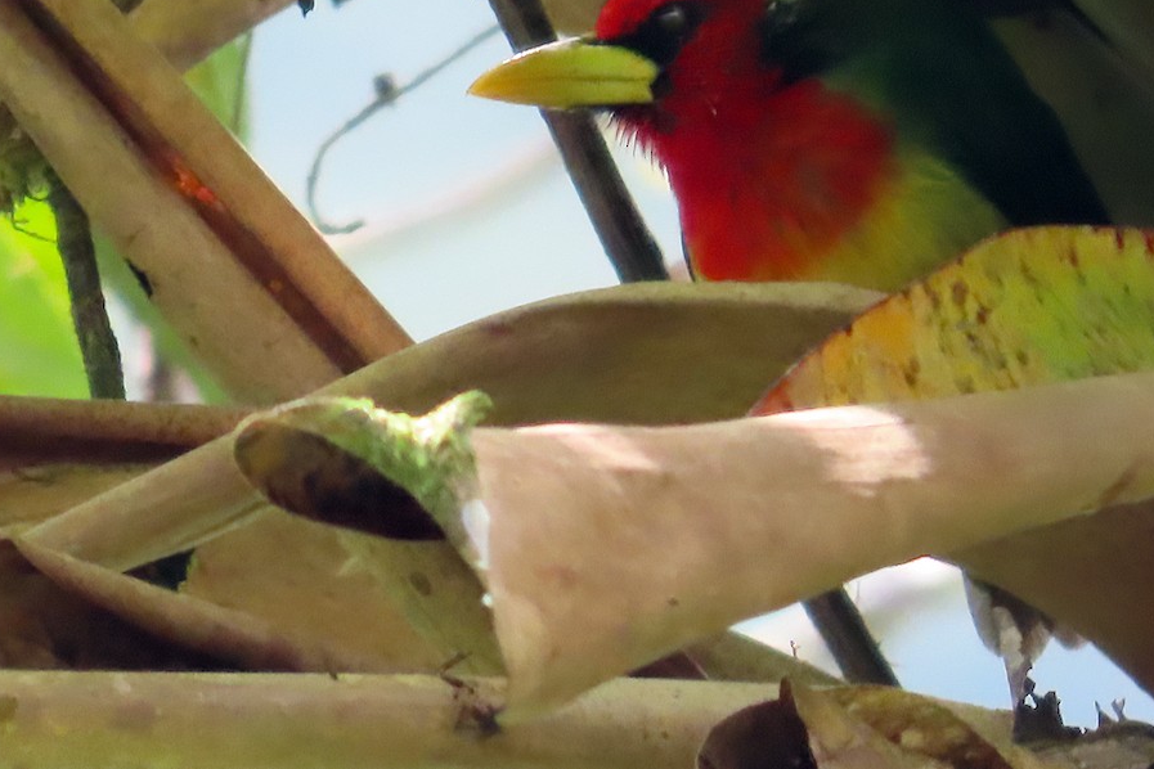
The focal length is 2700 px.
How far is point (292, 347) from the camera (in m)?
0.303
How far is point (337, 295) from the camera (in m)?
0.305
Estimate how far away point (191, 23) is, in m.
0.431
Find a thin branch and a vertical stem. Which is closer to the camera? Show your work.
Thin branch: pixel (583, 142), depth ≈ 38.7 cm
Vertical stem: pixel (85, 295), depth ≈ 33.9 cm
Compare the depths: 33.9 < 38.7
Closer to the camera: vertical stem
